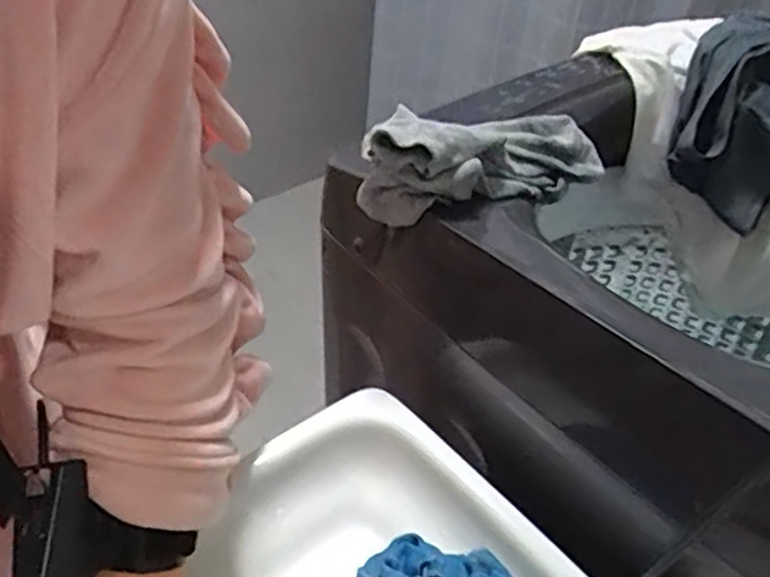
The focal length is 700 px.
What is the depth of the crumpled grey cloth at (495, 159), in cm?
53.1
